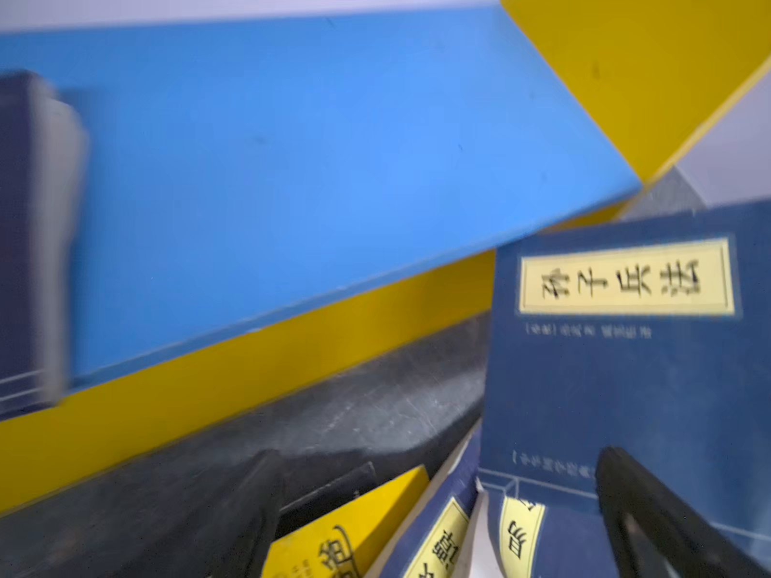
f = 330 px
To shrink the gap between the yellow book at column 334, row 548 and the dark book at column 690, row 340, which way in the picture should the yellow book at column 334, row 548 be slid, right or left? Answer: right
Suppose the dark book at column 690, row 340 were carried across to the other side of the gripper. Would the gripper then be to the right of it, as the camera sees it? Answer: yes
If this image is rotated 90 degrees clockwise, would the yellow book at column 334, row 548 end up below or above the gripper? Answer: above
